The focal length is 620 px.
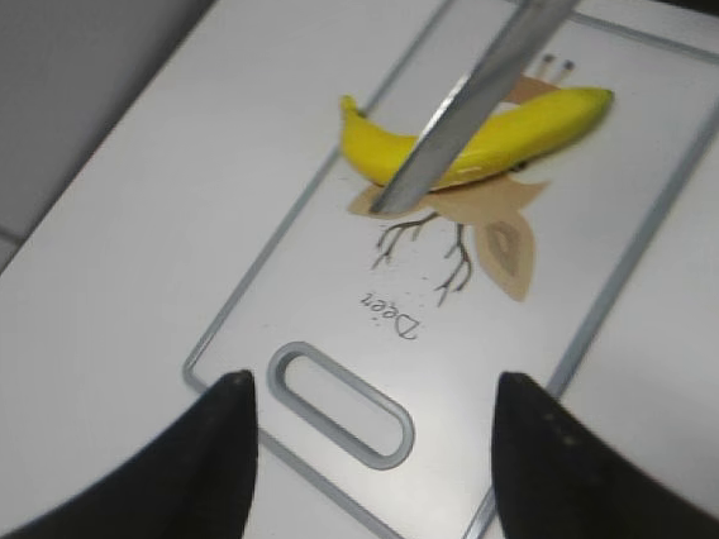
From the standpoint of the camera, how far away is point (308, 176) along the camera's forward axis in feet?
1.525

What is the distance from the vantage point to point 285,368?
1.367ft

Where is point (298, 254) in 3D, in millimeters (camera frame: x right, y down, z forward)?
(-43, -10, 439)

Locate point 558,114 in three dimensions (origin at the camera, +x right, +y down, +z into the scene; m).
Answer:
(0.124, -0.096, 0.385)

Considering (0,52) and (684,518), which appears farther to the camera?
(0,52)

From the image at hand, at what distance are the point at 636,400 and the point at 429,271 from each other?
0.140m

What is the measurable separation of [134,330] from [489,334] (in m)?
0.261

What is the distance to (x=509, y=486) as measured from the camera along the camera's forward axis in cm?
10.8

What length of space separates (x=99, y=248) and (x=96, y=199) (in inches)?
1.86

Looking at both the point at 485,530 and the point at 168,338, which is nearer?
the point at 485,530

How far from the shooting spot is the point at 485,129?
389 mm

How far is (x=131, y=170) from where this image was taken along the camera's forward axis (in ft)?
1.711

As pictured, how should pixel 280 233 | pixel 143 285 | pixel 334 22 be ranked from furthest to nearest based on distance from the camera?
pixel 334 22 → pixel 143 285 → pixel 280 233

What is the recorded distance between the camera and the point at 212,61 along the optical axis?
537 millimetres

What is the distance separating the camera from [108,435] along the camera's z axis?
443 millimetres

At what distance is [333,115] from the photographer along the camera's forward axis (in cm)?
47.7

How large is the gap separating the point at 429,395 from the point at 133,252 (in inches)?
10.39

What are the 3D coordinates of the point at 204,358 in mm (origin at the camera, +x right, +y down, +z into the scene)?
(-108, 62, 434)

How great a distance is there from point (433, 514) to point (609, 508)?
0.302m

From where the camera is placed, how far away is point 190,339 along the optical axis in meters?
0.449

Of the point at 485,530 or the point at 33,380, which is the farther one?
the point at 33,380

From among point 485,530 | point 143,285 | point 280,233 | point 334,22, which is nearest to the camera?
point 485,530

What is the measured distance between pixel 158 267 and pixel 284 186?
0.377 feet
